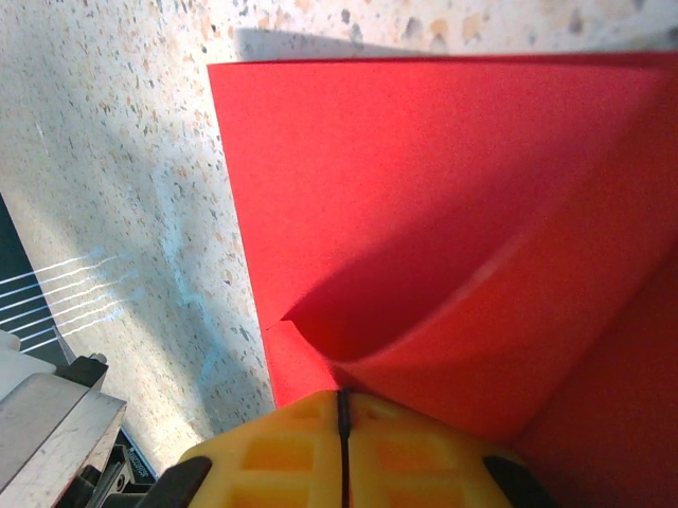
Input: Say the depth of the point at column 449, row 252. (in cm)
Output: 6.2 centimetres.
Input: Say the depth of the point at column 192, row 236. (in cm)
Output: 12.5 centimetres.
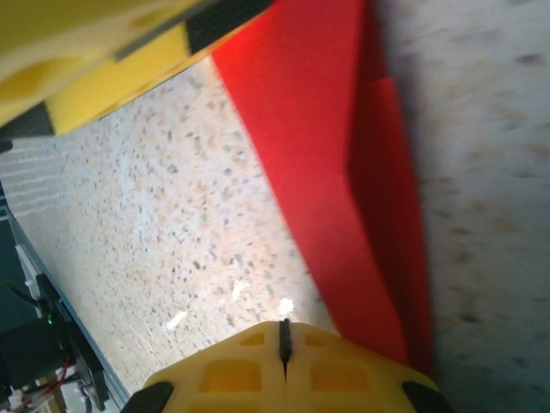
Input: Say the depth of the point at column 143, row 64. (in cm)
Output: 8.0 centimetres.
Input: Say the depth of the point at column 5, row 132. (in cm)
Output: 8.6 centimetres.
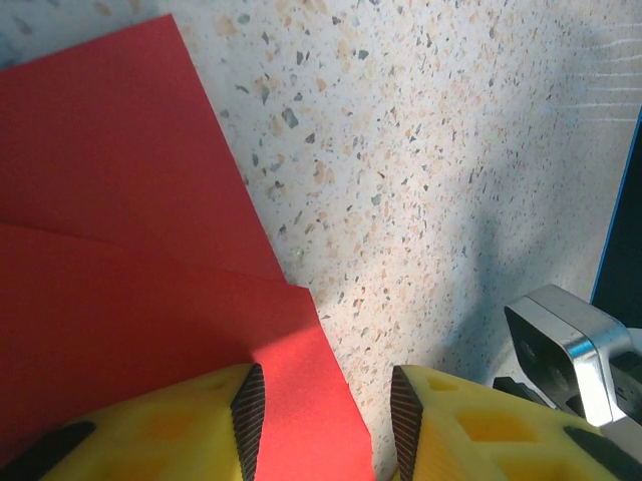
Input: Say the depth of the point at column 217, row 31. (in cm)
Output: 6.9 centimetres.
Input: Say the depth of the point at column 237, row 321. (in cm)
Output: 8.4 centimetres.
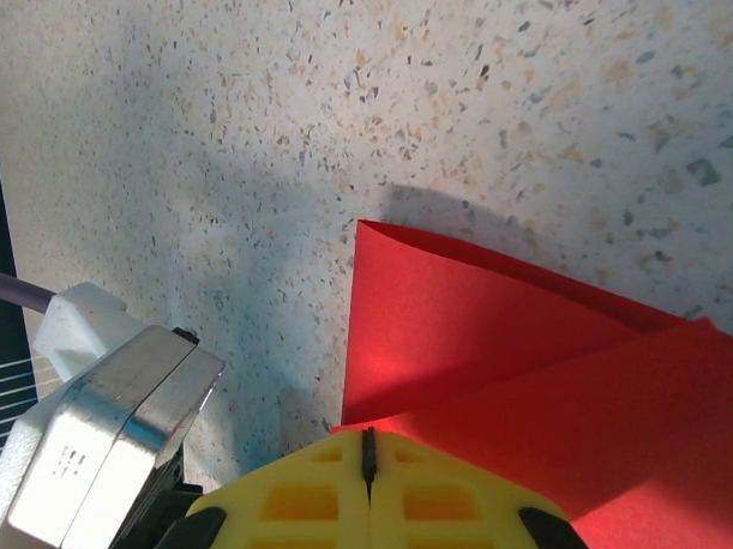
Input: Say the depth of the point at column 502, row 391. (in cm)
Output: 9.8 centimetres.
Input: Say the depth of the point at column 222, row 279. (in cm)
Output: 18.8 centimetres.
